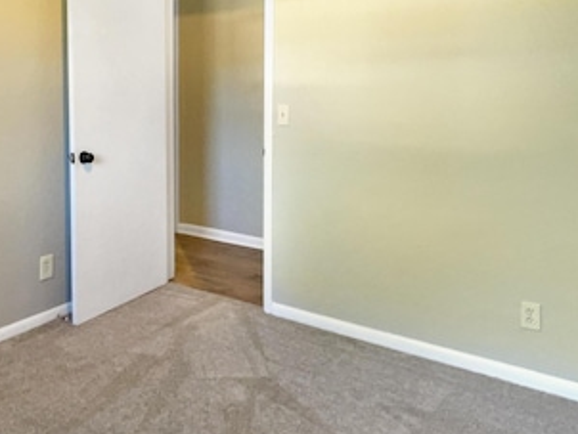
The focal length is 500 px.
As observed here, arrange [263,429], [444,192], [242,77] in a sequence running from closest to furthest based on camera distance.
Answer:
1. [263,429]
2. [444,192]
3. [242,77]

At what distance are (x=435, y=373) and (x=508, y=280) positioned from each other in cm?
53

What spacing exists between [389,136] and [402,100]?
7.4 inches

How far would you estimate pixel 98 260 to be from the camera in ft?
9.14

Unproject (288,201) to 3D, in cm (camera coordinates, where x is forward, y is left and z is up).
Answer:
(287, 3, 11)

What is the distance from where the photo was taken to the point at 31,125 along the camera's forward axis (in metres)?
2.45

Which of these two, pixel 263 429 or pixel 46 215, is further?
pixel 46 215

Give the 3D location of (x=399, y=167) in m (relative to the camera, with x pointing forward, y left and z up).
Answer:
(2.54, -0.51, 0.26)

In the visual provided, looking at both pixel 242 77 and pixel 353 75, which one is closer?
pixel 353 75

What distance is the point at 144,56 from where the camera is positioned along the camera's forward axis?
290 centimetres

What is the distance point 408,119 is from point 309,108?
0.53 metres

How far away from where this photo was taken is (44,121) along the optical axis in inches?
99.2

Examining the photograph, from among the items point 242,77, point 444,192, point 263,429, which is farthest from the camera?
point 242,77

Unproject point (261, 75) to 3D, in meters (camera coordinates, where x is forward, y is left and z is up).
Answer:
(4.14, 0.25, 1.22)

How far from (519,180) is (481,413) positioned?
3.13ft

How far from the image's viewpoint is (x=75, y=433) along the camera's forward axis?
188 cm

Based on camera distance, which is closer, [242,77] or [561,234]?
[561,234]

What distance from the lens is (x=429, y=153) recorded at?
8.06 feet

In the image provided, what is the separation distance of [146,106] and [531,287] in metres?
2.21

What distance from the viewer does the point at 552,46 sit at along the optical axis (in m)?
2.14

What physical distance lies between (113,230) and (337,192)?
51.3 inches

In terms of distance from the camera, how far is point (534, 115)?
222 centimetres

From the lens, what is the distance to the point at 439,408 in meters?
2.24
